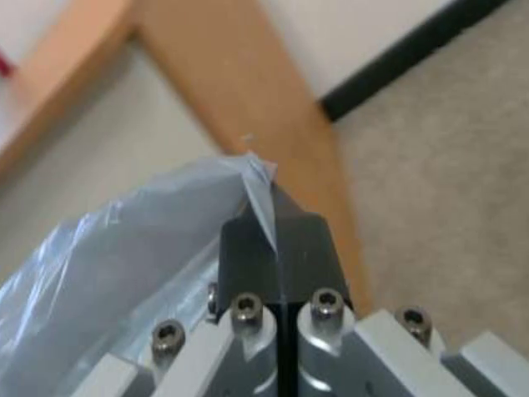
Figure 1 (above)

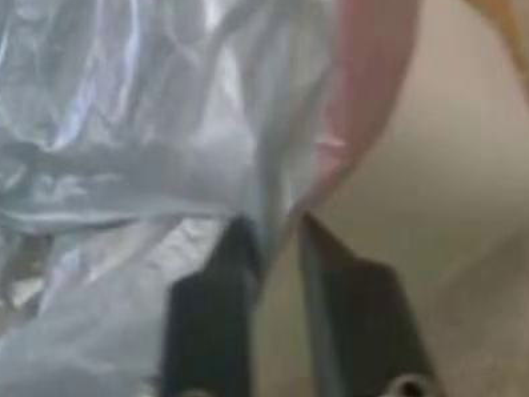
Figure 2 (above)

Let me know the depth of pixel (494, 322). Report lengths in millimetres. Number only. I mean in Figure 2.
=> 538
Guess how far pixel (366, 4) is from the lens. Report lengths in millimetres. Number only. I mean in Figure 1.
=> 679
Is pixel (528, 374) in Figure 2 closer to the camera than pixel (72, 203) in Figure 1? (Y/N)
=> N.
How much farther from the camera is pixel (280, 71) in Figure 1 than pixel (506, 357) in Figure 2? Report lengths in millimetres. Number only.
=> 83
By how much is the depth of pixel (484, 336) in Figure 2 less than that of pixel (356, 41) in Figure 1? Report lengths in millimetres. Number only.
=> 175
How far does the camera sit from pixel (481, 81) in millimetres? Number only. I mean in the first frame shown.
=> 651
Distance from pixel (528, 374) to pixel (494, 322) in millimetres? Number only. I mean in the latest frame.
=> 43
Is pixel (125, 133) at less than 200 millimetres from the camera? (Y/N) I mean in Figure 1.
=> N.
